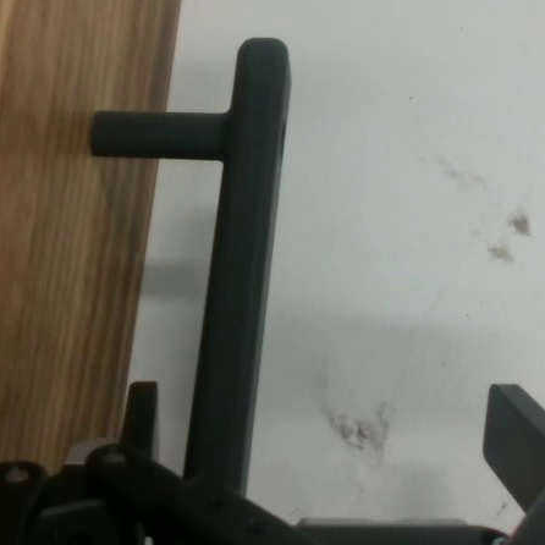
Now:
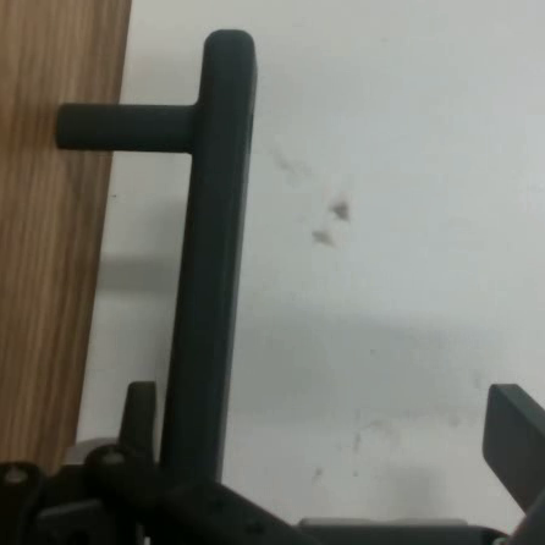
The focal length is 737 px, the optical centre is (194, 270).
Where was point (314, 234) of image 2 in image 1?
[491, 249]
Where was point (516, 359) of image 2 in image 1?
out of view
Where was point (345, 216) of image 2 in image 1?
[525, 231]
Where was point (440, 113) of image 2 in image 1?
out of view
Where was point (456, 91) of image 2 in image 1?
out of view
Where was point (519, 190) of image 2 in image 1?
out of view
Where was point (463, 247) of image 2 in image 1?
out of view
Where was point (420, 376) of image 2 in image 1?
out of view
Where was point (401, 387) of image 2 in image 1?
out of view
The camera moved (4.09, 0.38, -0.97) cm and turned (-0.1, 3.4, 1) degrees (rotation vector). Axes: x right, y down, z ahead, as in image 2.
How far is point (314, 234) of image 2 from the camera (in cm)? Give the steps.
Same point in image 1: (491, 249)
Lens distortion: small
Without the rotation = (491, 249) rotated by (0.1, -3.4, -1) degrees = (441, 243)
Shift in x = 441 - 314 = 127 px
Pixels from centre = 441 - 194 = 247 px
Depth = (focal length · move right - pixels from centre · move ahead) / shift = (737 · 4.09 - 247 · (-0.97)) / 127 = (3014.33 - (-239.59)) / 127 = 3253.92 / 127 = 25.6 cm
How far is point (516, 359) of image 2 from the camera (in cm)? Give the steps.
Same point in image 1: out of view, so can't triangulate
Depth by eye ≈ 24.0 cm
